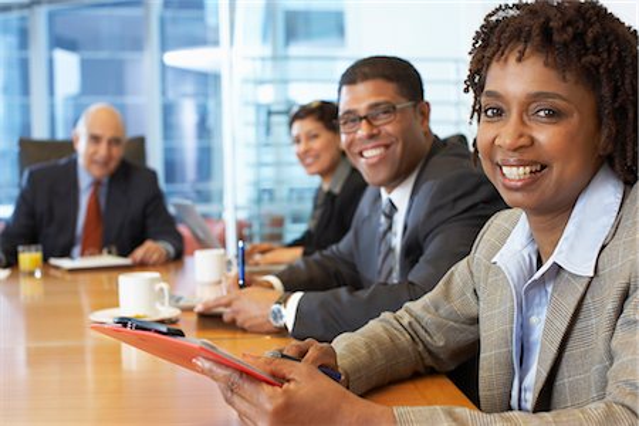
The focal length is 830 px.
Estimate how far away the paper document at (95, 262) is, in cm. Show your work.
Opposite edges: (50, 265), (130, 259)
True size ~ 28.5 cm
Size in pixels = sqrt((130 - 50)**2 + (265 - 259)**2) = 80 px
Depth = focal length * true size / size in pixels = 830 * 28.5 / 80 = 295.7 cm
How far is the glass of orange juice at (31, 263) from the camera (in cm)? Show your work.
Opposite edges: (36, 244), (36, 278)
True size ~ 11.6 cm
Size in pixels = 278 - 244 = 34 px
Depth = focal length * true size / size in pixels = 830 * 11.6 / 34 = 283.2 cm
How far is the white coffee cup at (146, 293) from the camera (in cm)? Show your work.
Opposite edges: (118, 293), (169, 293)
True size ~ 11.8 cm
Size in pixels = 169 - 118 = 51 px
Depth = focal length * true size / size in pixels = 830 * 11.8 / 51 = 192.0 cm
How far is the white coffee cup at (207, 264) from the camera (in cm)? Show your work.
Opposite edges: (209, 248), (209, 284)
True size ~ 10.1 cm
Size in pixels = 284 - 248 = 36 px
Depth = focal length * true size / size in pixels = 830 * 10.1 / 36 = 232.9 cm
